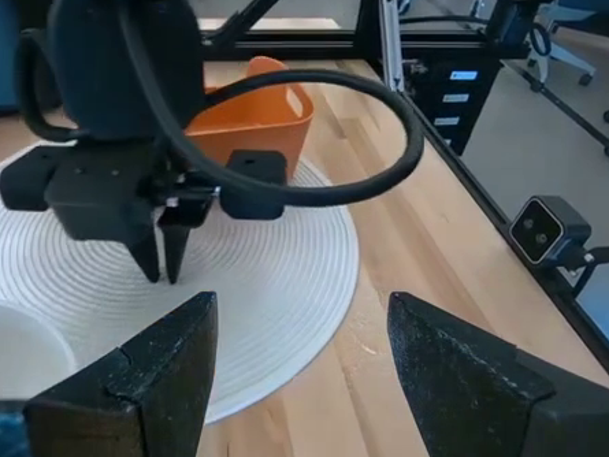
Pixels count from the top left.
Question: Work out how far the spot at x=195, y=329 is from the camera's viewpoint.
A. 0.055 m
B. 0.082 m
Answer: B. 0.082 m

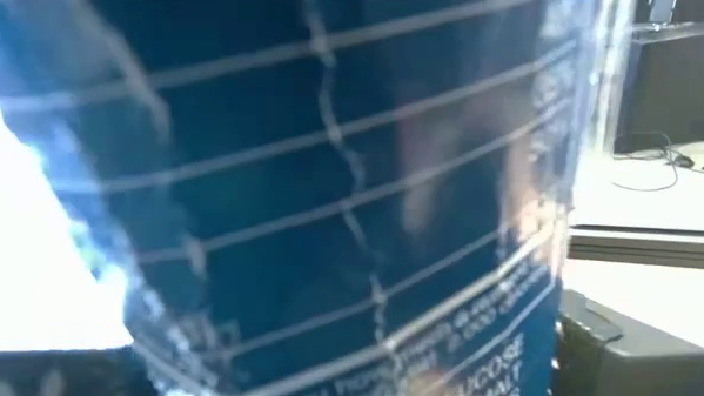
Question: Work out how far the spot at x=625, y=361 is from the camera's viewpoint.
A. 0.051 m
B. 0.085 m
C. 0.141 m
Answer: A. 0.051 m

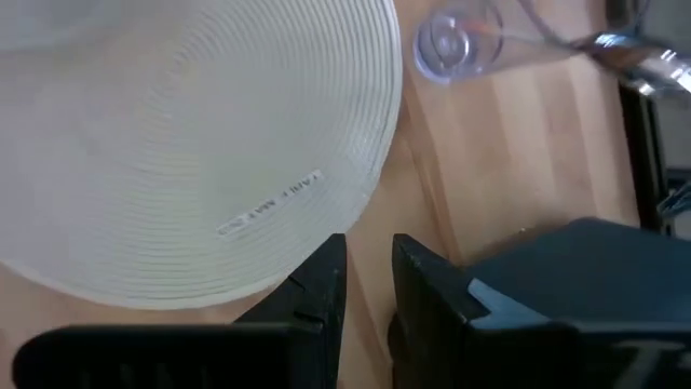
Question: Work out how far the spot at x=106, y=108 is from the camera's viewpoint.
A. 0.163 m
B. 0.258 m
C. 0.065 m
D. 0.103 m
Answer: B. 0.258 m

